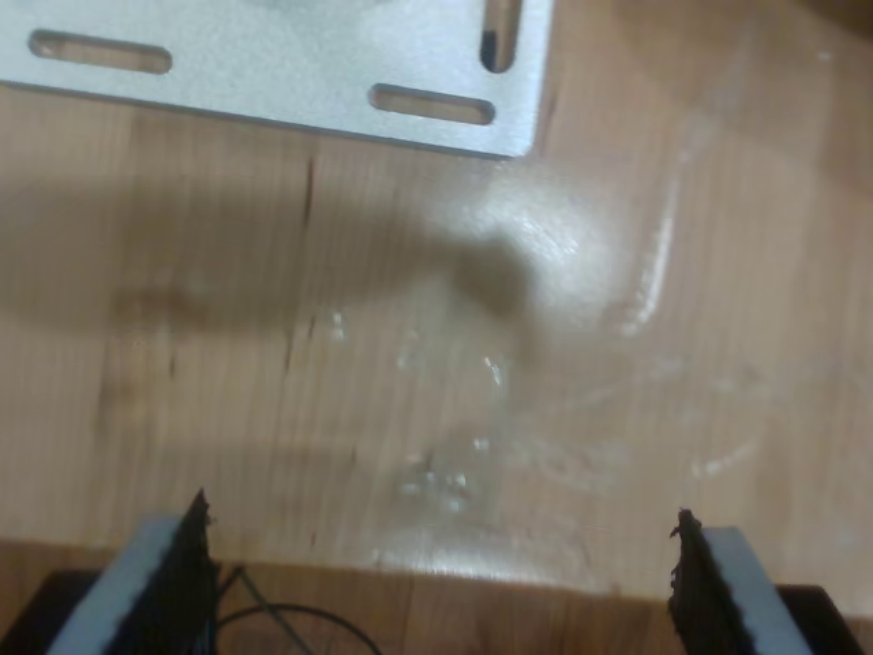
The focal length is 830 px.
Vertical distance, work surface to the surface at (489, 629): 0.000 m.
